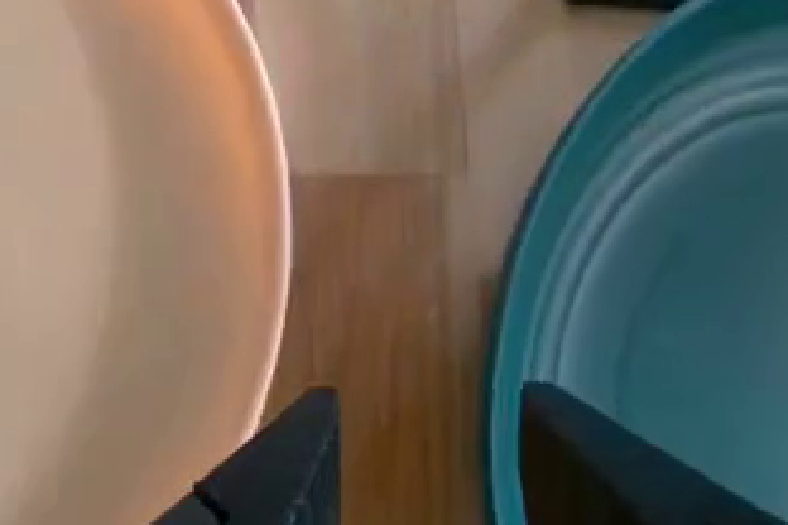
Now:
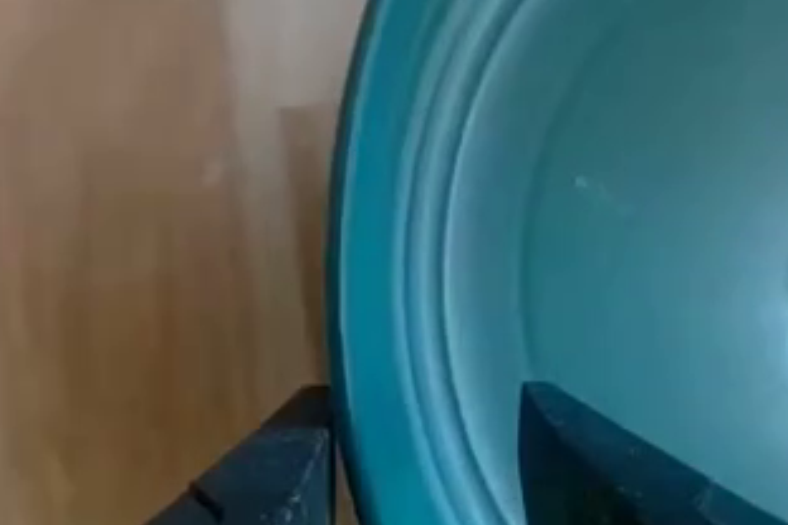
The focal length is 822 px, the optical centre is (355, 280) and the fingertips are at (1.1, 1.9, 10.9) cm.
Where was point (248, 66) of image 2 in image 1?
[457, 244]
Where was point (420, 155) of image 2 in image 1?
[547, 300]
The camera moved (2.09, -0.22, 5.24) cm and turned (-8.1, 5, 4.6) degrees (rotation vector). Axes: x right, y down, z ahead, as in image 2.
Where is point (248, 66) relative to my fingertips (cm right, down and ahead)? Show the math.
In image 1: (457, 244)
Lens distortion: small
Corrected for the turn = (457, 244) rotated by (8.1, -5, -4.6) degrees = (378, 121)
Shift in x = 378 - 248 = 130 px
Pixels from centre = 378 - 355 = 23 px
Depth = (focal length * move right - pixels from centre * move ahead) / shift = (822 * 2.09 - 23 * 5.24) / 130 = (1717.98 - 120.52) / 130 = 1597.46 / 130 = 12.3 cm
Right of the camera = (x - centre x) * depth / focal length = (248 - 355) * 12.3 / 822 = -1.6 cm
Down from the camera = (y - centre y) * depth / focal length = (66 - 280) * 12.3 / 822 = -3.2 cm
Offset = (right, down, depth) - fingertips = (-1.6, -3.2, 12.3) - (1.1, 1.9, 10.9) = (-2.7, -5.1, 1.4) cm
Between the fingers? no
